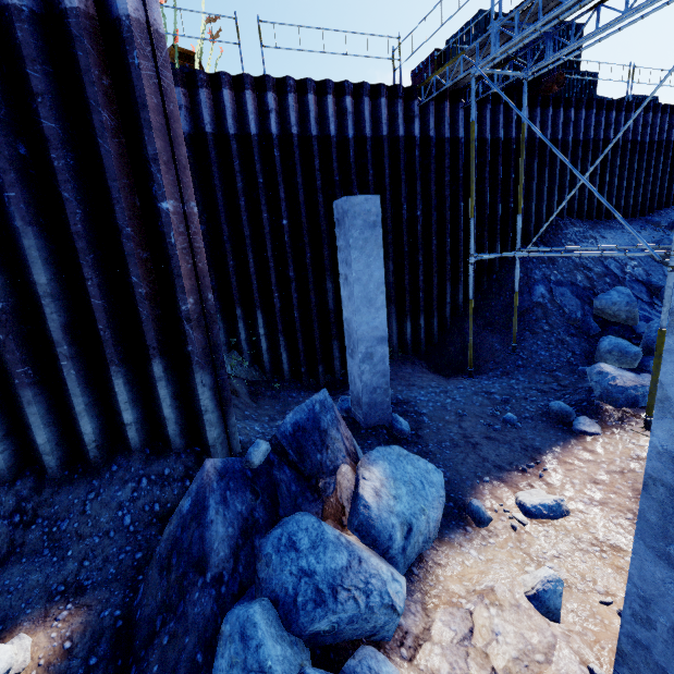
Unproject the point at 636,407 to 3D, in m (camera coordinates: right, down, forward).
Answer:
(5.49, 1.30, 6.39)

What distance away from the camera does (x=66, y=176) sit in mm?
4040

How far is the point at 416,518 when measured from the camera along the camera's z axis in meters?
3.83

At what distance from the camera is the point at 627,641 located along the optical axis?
2.49 meters

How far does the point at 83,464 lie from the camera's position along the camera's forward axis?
4819 millimetres

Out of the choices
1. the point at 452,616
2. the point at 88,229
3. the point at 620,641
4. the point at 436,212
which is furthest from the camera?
the point at 436,212

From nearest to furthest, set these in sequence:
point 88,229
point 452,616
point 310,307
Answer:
point 452,616
point 88,229
point 310,307

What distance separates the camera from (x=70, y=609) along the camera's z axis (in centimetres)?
364

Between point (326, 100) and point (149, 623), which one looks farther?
point (326, 100)

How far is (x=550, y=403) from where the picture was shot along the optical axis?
22.1ft

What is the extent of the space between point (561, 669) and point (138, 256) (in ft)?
19.4

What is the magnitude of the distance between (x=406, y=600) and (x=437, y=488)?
53.8 inches

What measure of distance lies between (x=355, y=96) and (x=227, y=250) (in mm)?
5208

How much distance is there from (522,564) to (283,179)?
8784mm

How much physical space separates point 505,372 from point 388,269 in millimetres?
4288

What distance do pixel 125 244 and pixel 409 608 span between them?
5.16m

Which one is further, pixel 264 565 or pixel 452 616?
pixel 452 616

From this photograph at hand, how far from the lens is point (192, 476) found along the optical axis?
16.5ft

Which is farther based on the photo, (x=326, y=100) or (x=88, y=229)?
(x=326, y=100)

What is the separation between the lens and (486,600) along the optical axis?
10.6 ft

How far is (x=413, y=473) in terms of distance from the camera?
4.46 metres

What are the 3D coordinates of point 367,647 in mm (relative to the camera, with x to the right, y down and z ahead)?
(226, 2298, 2569)

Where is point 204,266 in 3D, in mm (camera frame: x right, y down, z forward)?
(-1915, -1021, 5030)
